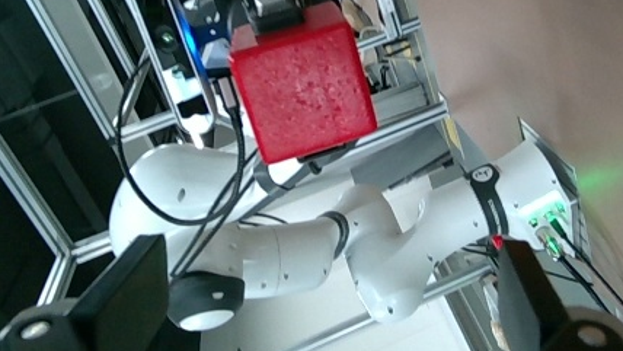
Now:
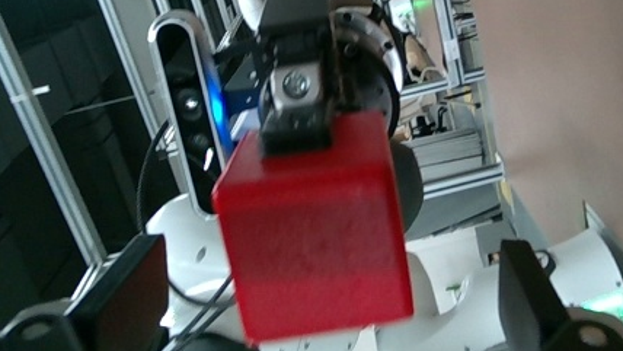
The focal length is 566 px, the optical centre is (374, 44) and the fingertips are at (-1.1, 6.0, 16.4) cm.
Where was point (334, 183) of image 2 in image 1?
[313, 38]
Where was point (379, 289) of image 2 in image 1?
[352, 111]
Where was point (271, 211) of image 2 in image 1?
[271, 65]
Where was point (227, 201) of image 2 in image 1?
[239, 61]
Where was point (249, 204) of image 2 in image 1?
[255, 61]
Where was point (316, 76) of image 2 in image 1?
out of view
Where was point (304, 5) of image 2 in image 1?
out of view
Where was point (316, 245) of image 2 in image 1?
[305, 85]
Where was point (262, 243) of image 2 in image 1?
[268, 88]
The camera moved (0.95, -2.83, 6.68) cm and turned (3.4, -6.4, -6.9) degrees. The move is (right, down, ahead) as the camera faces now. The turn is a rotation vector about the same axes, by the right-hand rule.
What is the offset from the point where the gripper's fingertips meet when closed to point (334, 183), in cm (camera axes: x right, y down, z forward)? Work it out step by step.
In image 1: (313, 38)
Lens distortion: small
Corrected for the turn = (313, 38) rotated by (-3.4, 6.4, 6.9) degrees = (375, 68)
Parallax in y = 68 - 183 = -115 px
Pixels from centre = 68 - 44 = 24 px
Depth = (focal length * move down - pixels from centre * move ahead) / parallax = (566 * (-2.83) - 24 * 6.68) / (-115) = (-1601.78 - 160.32) / (-115) = -1762.1 / (-115) = 15.3 cm
Right of the camera = (x - centre x) * depth / focal length = (334 - 374) * 15.3 / 566 = -1.1 cm
Down from the camera = (y - centre y) * depth / focal length = (183 - 44) * 15.3 / 566 = 3.8 cm
From the fingertips = (right, down, depth) - fingertips = (-1.1, 3.8, 15.3) - (-1.1, 6.0, 16.4) = (0.0, -2.2, -1.1) cm
If I closed now, would that point be between the fingertips? no
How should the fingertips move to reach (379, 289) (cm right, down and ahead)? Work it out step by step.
In image 1: (352, 111)
Lens distortion: small
Corrected for the turn = (352, 111) rotated by (-3.4, 6.4, 6.9) degrees = (405, 146)
Parallax in y = 146 - 289 = -143 px
Pixels from centre = 146 - 44 = 102 px
Depth = (focal length * move down - pixels from centre * move ahead) / parallax = (566 * (-2.83) - 102 * 6.68) / (-143) = (-1601.78 - 681.36) / (-143) = -2283.14 / (-143) = 16.0 cm
Right of the camera = (x - centre x) * depth / focal length = (379 - 374) * 16.0 / 566 = 0.1 cm
Down from the camera = (y - centre y) * depth / focal length = (289 - 44) * 16.0 / 566 = 6.9 cm
From the fingertips = (right, down, depth) - fingertips = (0.1, 6.9, 16.0) - (-1.1, 6.0, 16.4) = (1.2, 0.9, -0.4) cm
If I closed now, would that point be between the fingertips? yes
